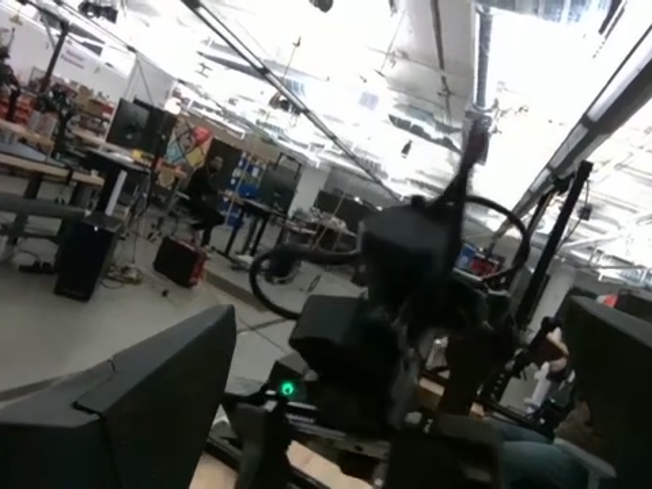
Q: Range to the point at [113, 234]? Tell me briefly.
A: From where the picture was taken, the point at [113, 234] is about 3.39 metres away.
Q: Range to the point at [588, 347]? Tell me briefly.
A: From where the picture was taken, the point at [588, 347] is about 0.09 metres away.
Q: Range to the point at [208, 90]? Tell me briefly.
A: From where the picture was taken, the point at [208, 90] is about 5.66 metres away.
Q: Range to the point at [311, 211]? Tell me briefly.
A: From where the picture was taken, the point at [311, 211] is about 5.82 metres away.
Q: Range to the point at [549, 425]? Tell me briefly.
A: From where the picture was taken, the point at [549, 425] is about 1.69 metres away.
